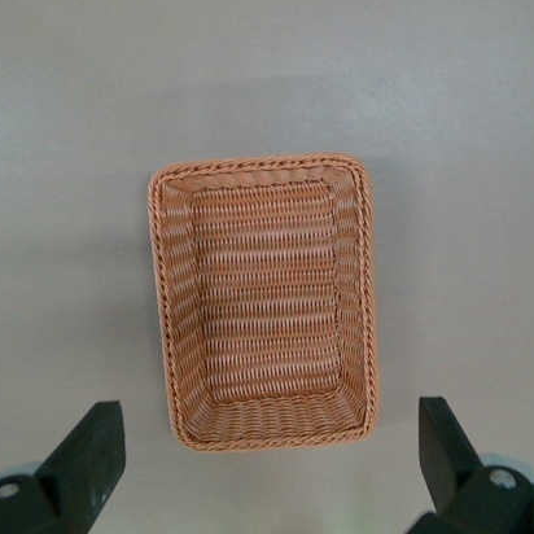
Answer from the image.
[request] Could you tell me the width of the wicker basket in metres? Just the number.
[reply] 0.241
